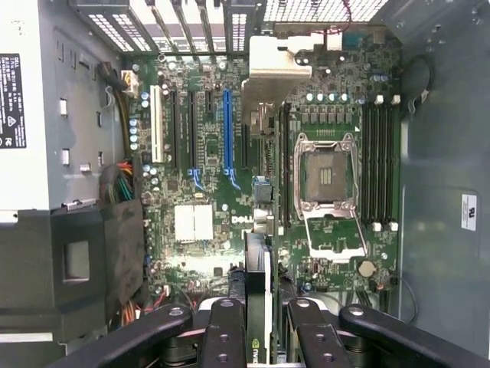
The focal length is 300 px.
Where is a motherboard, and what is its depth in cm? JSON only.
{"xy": [331, 149], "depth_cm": 35.8}
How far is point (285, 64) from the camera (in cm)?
11.1
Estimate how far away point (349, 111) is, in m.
0.36
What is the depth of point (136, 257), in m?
0.32
